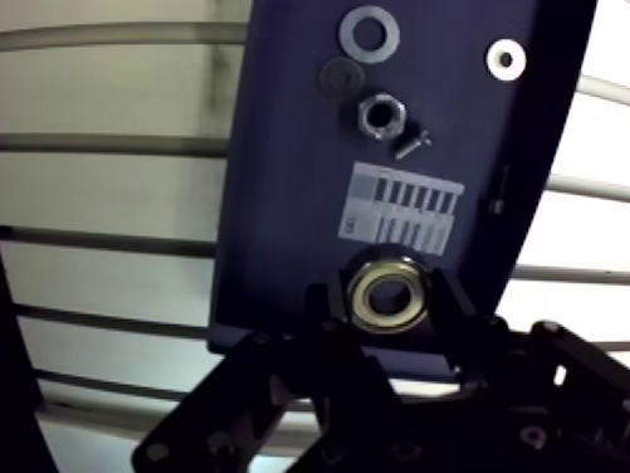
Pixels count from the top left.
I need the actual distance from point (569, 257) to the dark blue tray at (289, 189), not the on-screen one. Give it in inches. About 5.9 in.
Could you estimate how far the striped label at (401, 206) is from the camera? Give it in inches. About 8.2 in.
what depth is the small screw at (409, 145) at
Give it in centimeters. 19.1 cm, roughly.
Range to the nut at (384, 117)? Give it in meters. About 0.186 m.
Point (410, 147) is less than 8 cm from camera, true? no
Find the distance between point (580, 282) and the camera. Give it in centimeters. Around 24.0 cm.
